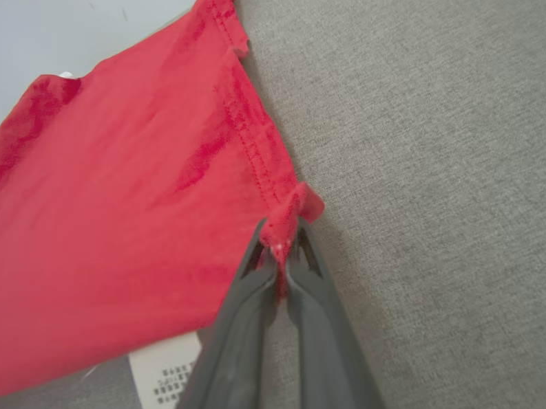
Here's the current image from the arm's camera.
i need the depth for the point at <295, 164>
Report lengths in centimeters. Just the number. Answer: 16.6
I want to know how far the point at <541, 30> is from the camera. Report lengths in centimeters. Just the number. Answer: 14.4
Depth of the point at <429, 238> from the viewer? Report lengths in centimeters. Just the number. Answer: 12.4
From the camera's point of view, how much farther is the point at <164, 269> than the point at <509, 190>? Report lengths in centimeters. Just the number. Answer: 4.8
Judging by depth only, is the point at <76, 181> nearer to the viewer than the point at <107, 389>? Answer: no
